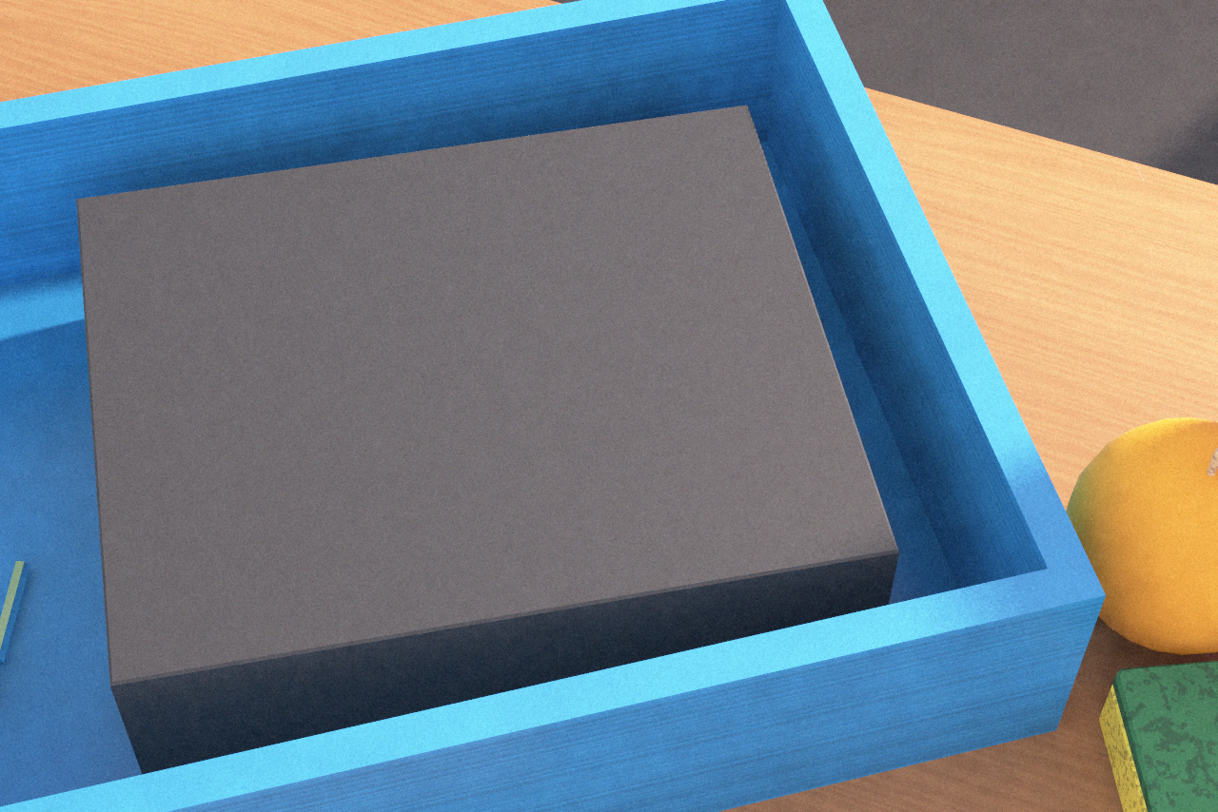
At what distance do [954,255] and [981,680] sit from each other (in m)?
0.199

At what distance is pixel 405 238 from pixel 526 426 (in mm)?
83

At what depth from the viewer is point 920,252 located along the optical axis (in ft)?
2.096

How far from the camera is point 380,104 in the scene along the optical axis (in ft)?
2.302

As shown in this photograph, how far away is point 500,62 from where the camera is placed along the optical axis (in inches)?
27.59

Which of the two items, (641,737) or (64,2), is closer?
(641,737)

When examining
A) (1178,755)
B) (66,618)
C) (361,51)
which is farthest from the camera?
(361,51)

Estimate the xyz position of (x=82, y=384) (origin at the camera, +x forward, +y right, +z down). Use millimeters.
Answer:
(697, -173, -7)

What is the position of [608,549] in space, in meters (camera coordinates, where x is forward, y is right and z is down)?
(0.591, 0.000, 0.040)

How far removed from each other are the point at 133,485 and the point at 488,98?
192 millimetres

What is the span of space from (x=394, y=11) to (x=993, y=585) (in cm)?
36.4

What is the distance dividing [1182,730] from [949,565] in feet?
0.304

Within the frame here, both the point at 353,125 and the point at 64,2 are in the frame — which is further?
the point at 64,2

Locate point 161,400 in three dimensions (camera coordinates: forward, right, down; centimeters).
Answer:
(62.2, -13.1, -0.2)

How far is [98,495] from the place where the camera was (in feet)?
1.973

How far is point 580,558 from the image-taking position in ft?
1.934

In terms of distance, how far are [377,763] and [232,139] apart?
0.818 ft

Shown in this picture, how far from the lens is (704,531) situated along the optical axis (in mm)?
595

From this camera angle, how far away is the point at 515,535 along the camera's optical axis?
59.4 cm

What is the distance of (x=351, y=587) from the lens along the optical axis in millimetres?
583

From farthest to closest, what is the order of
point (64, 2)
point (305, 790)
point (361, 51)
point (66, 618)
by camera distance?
1. point (64, 2)
2. point (361, 51)
3. point (66, 618)
4. point (305, 790)

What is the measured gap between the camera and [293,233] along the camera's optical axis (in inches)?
26.04

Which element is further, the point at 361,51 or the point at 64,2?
the point at 64,2
